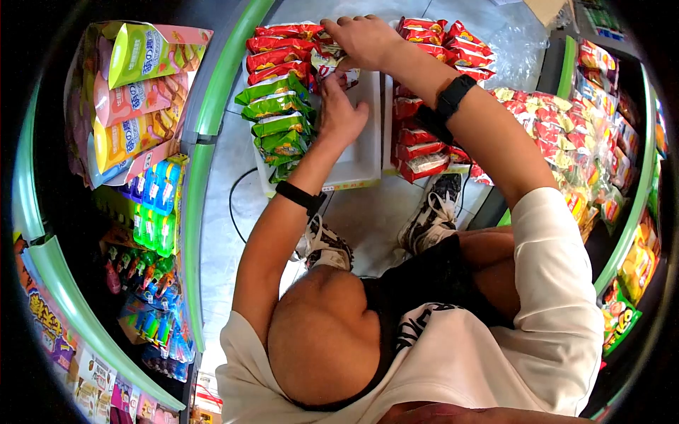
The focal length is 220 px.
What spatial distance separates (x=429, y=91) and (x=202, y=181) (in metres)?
0.400

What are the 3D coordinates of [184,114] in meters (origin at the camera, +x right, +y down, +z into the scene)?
(-0.252, -0.149, 0.252)

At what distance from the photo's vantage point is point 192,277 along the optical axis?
0.429 metres

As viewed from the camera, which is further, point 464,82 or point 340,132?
point 340,132

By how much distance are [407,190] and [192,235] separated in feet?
1.824

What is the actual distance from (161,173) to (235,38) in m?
0.233

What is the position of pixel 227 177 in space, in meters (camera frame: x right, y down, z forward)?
(-0.297, -0.082, 0.495)

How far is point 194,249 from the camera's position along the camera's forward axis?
407mm

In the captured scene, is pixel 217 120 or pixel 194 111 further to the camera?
pixel 217 120

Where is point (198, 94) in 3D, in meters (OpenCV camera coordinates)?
(-0.223, -0.176, 0.244)

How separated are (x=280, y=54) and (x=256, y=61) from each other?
1.49 inches

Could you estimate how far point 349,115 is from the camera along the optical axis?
33.6 centimetres

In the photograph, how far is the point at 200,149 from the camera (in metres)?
0.296

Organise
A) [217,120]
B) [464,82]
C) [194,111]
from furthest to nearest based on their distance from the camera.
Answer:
[217,120] → [194,111] → [464,82]

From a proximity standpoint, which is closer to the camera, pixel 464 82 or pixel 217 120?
pixel 464 82

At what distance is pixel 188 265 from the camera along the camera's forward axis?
401 mm

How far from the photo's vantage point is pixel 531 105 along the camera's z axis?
0.354 m

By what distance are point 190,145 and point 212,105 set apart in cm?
8.1

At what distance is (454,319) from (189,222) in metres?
0.475

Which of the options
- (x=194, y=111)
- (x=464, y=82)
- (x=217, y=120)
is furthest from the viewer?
(x=217, y=120)

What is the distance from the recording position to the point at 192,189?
0.328 m

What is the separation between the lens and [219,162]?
1.529ft

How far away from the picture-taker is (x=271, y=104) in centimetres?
29.9
